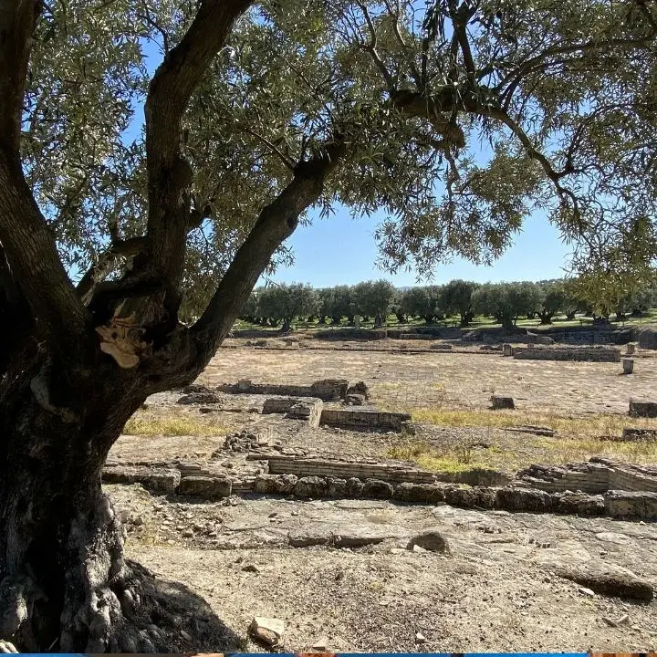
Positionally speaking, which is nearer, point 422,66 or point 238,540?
point 422,66

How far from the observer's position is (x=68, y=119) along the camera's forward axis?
560 centimetres

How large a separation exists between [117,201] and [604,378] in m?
32.5

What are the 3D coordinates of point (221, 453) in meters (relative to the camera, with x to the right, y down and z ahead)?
(-2.36, 2.75, 11.92)

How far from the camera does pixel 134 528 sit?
7.61 m

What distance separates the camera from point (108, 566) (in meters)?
4.25

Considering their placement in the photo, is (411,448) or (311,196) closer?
(311,196)

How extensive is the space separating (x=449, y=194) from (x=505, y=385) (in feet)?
79.5

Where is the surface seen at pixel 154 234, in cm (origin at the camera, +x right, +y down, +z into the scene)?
(-132, -71, 409)

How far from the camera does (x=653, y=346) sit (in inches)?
1907

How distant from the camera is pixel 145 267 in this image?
408cm

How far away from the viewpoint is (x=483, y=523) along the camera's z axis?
8406 mm

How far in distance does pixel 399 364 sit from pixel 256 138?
3454 centimetres

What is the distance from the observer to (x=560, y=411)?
851 inches

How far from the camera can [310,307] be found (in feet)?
254

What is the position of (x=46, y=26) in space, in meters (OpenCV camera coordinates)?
(-2.54, -2.73, 4.89)

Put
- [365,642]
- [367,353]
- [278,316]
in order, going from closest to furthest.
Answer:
[365,642] < [367,353] < [278,316]

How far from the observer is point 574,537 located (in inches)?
316

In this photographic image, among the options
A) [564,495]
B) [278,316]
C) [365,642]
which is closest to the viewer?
[365,642]

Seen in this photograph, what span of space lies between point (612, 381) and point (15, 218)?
3283 centimetres

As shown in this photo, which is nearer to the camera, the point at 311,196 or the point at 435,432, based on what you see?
the point at 311,196

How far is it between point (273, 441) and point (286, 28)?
10.1m

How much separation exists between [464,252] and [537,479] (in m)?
5.43
